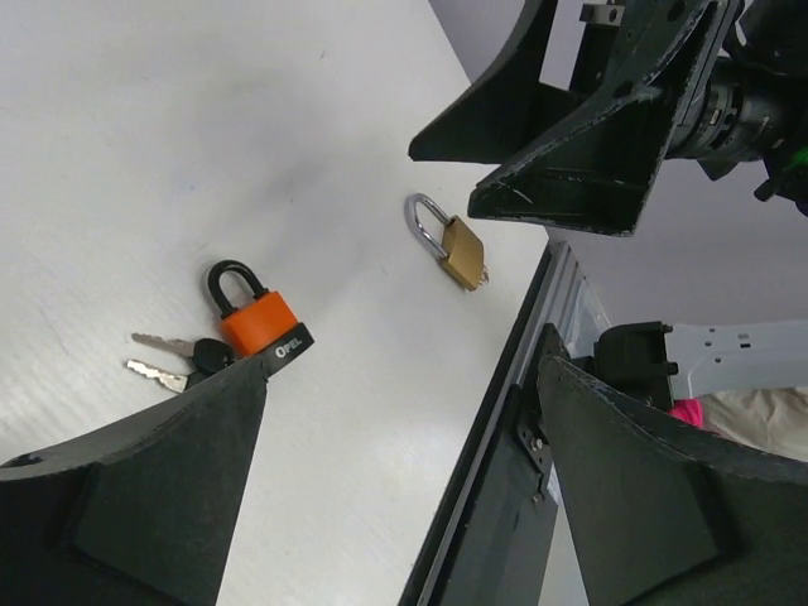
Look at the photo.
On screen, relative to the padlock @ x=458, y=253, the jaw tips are lower.
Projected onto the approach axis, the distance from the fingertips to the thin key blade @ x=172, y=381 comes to 0.054 meters.
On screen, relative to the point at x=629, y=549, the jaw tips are higher.
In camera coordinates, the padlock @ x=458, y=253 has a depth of 0.503 meters.
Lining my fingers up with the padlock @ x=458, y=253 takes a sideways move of 0.054 meters right.
